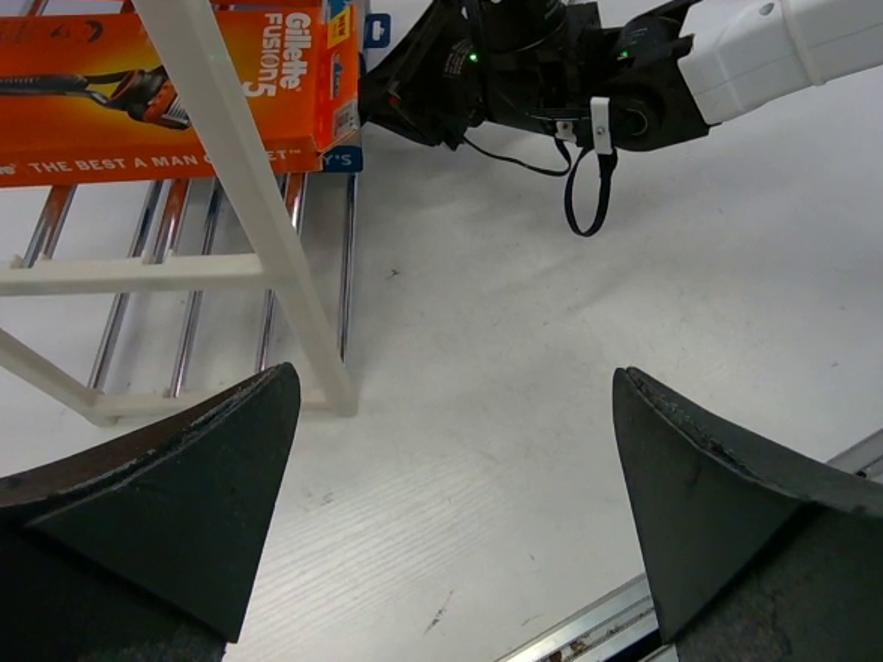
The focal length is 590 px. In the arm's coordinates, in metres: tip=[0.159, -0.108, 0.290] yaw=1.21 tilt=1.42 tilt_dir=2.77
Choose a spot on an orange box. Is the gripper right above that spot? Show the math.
Orange box: at (92, 110)
Going straight down, the gripper lands at: (452, 550)
Gap right in the picture ~ -0.178 m
Gap up in the picture ~ 0.160 m
Picture right, in the arm's axes = (cos(yaw), sin(yaw)) = (cos(1.21), sin(1.21)) = (0.353, 0.936)
Picture up, in the arm's axes = (-sin(yaw), cos(yaw)) = (-0.936, 0.353)
Move = gap right * picture right + gap up * picture up = -0.178 * (0.353, 0.936) + 0.160 * (-0.936, 0.353) = (-0.213, -0.110) m
Goal = tip + move = (0.159, -0.108) + (-0.213, -0.110) = (-0.054, -0.218) m
Distance to move = sqrt((-0.213)**2 + (-0.110)**2) = 0.240 m
Lined up (within 0.02 m)? 0.240 >= 0.02, so no
